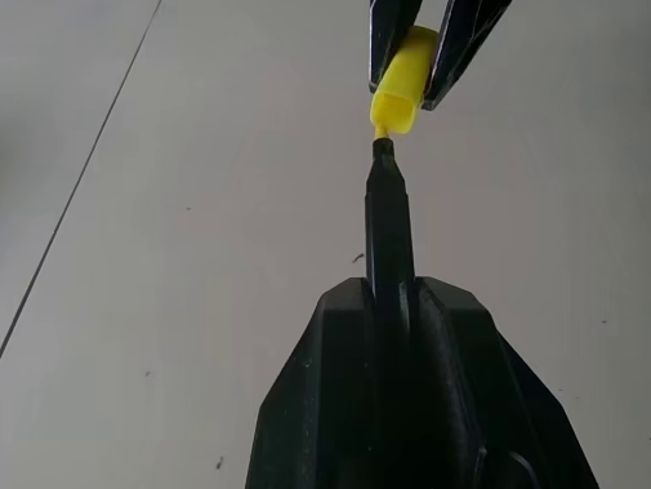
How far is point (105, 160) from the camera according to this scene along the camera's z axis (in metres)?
0.292

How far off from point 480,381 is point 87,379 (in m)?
0.191

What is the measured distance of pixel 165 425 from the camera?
19.1 centimetres

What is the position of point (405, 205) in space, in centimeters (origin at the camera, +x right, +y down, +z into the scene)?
(1.7, -0.8, 10.8)

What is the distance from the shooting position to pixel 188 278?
9.14 inches

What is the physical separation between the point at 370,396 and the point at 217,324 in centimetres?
16.2

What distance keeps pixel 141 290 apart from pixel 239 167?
3.24 inches

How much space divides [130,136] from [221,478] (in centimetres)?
20.7

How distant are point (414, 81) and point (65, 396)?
18.3cm

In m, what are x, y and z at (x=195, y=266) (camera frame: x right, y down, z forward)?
(-0.060, 0.010, 0.236)

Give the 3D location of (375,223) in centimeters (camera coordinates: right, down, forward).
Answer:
(1.0, -0.4, 10.4)

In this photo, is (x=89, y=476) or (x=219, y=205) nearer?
(x=89, y=476)

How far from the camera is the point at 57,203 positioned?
27.7 cm

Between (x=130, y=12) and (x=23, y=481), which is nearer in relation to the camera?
(x=23, y=481)

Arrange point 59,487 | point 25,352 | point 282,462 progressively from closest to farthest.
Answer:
point 282,462 → point 59,487 → point 25,352

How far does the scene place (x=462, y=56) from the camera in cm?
11.9

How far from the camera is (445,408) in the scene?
0.221ft

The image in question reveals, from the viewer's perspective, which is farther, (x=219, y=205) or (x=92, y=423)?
(x=219, y=205)

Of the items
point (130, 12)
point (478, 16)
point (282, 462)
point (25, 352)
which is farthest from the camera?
point (130, 12)

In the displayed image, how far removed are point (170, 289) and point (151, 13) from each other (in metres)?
0.249

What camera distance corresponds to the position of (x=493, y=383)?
63 millimetres

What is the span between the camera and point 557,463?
0.186ft

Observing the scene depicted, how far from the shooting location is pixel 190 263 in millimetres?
237
